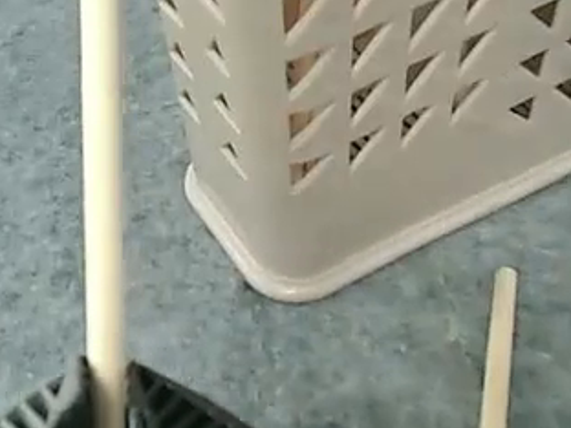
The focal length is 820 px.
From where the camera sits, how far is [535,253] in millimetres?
245

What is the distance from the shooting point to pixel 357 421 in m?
0.214

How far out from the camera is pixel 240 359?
228 mm

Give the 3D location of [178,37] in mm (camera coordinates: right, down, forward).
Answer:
(-27, -45, 210)

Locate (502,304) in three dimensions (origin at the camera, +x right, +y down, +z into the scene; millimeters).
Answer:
(58, 25, 234)

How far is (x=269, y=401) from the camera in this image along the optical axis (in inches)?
8.63

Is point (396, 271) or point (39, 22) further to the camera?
point (39, 22)

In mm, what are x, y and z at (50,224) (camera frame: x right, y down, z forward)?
(-77, 3, 265)

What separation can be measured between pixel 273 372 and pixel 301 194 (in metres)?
0.049

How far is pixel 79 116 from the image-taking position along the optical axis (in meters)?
0.299

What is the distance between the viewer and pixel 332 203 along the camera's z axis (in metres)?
0.227

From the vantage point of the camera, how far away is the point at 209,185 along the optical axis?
0.250 metres

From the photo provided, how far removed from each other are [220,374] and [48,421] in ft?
0.399

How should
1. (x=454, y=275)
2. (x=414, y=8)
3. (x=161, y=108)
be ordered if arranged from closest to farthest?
(x=414, y=8) → (x=454, y=275) → (x=161, y=108)

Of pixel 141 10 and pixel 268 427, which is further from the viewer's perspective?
pixel 141 10

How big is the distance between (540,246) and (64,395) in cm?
16.9

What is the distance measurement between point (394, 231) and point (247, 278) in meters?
0.044

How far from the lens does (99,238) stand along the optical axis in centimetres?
12.7

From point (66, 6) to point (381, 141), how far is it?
7.48 inches

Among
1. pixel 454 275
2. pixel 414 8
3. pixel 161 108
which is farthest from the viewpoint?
pixel 161 108

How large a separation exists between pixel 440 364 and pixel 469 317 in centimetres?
1.7

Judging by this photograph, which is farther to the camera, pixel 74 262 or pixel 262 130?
pixel 74 262

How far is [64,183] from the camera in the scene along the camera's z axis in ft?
0.906
